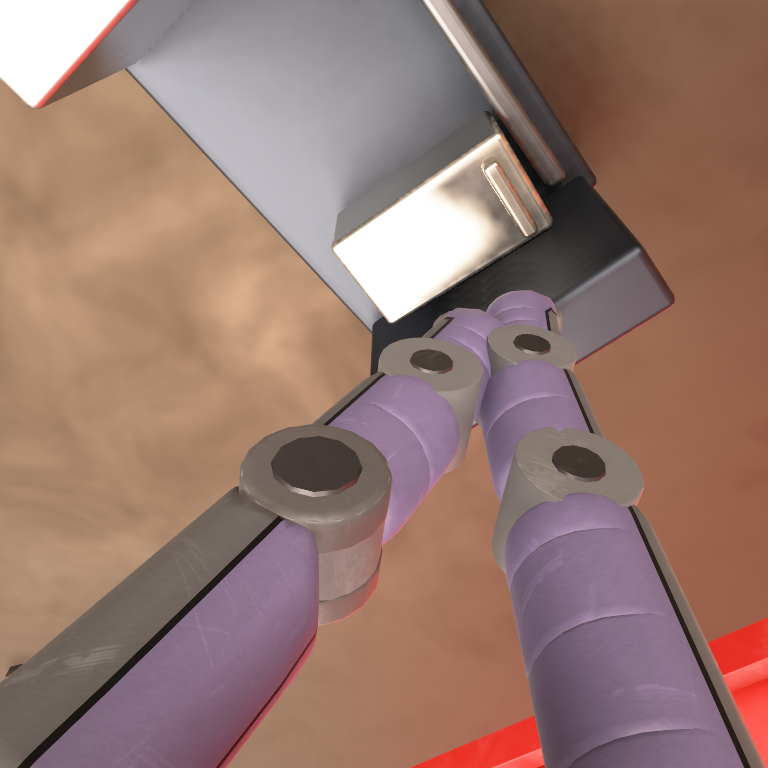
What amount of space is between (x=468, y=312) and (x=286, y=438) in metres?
0.06

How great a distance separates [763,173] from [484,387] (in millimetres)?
156

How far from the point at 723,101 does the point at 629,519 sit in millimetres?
171

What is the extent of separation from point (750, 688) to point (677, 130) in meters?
0.64

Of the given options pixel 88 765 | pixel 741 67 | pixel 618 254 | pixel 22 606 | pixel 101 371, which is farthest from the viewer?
pixel 22 606

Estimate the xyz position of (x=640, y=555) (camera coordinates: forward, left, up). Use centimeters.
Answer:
(7.9, -3.0, -2.0)

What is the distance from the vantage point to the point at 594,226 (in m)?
0.16

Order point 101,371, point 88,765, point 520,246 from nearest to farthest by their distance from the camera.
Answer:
1. point 88,765
2. point 520,246
3. point 101,371

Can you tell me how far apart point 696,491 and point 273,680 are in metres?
0.26

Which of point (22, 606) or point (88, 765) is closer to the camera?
point (88, 765)

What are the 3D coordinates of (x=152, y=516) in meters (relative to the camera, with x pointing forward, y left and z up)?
(0.295, 0.101, -0.058)

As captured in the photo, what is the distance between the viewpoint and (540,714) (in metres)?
0.07

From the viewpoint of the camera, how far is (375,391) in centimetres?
10.3

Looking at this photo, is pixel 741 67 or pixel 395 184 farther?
pixel 741 67

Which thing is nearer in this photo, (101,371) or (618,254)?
(618,254)

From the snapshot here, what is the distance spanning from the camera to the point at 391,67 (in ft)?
0.56

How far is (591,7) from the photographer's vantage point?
0.19 m

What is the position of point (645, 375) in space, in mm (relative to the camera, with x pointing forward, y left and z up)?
(255, -98, 3)

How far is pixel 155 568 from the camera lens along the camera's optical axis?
70 mm

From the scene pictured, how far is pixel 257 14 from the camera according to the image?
0.545 feet

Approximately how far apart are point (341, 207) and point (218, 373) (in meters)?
0.09

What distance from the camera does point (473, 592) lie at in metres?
0.32

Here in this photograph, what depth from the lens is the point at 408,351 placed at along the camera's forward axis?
0.11 metres
